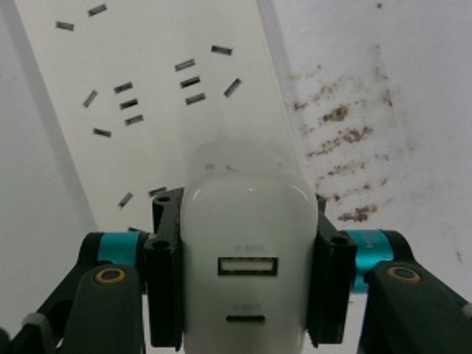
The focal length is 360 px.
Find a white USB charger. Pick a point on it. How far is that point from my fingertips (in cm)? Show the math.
Where the fingertips would meet: pixel (226, 216), depth ≈ 11.2 cm
White USB charger: pixel (248, 287), depth ≈ 8.4 cm
Ahead = object depth - fingertip depth = 8.4 - 11.2 = -2.8 cm
Right of the fingertips ≈ 0.3 cm
Down from the fingertips ≈ 1.5 cm
Distance = sqrt(ahead^2 + right^2 + down^2) = sqrt((-2.8)^2 + 0.3^2 + 1.5^2) = 3.2 cm
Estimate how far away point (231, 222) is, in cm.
8.0
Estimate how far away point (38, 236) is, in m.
0.19
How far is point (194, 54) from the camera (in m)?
0.13
